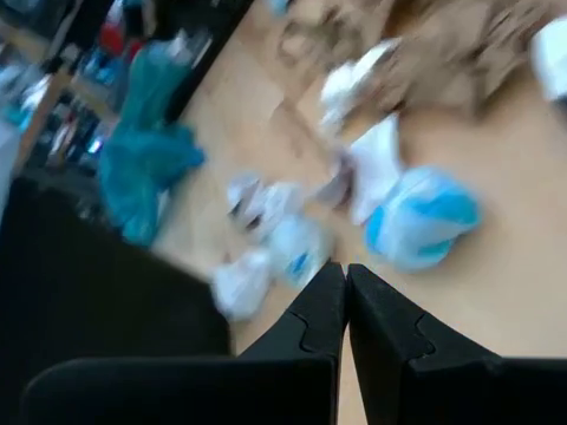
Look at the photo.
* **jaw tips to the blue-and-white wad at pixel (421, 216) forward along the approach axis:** 60 mm
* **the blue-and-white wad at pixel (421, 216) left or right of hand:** right
